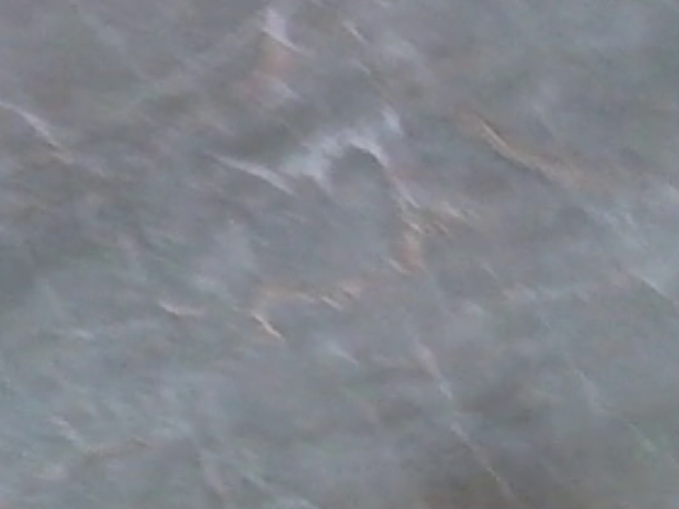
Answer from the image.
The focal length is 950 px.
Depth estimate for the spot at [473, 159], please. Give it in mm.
183 millimeters.
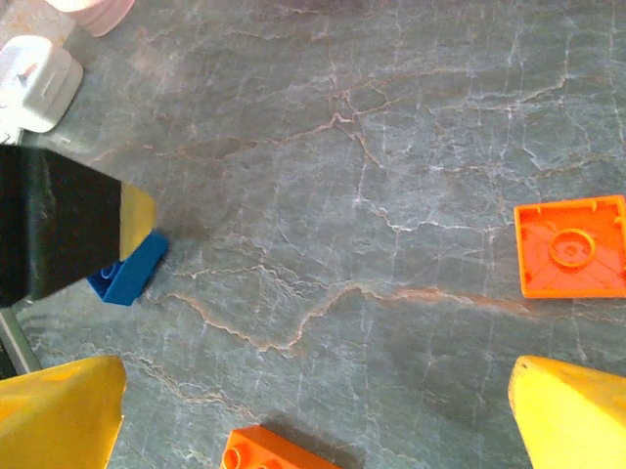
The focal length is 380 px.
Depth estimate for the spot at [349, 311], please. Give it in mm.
171 millimeters.
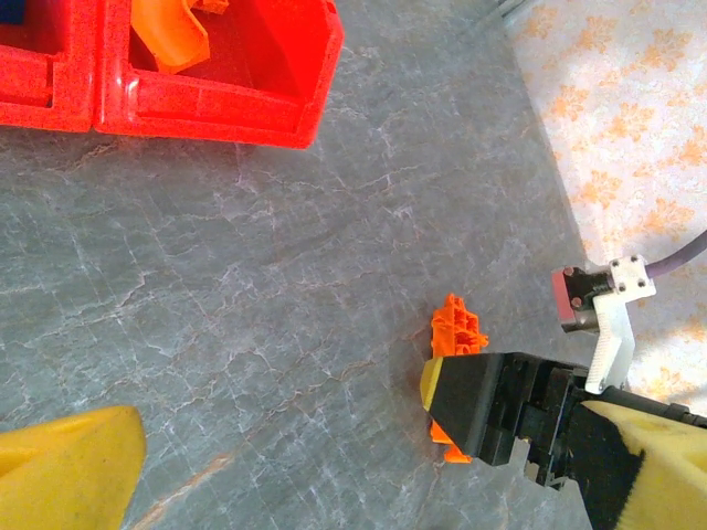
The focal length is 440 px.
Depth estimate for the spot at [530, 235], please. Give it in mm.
499 millimeters.
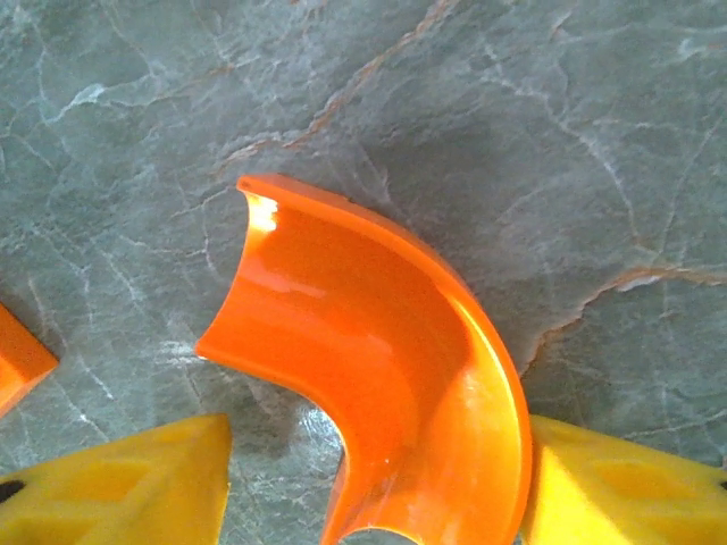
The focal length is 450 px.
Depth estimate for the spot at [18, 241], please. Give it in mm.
93 millimeters.
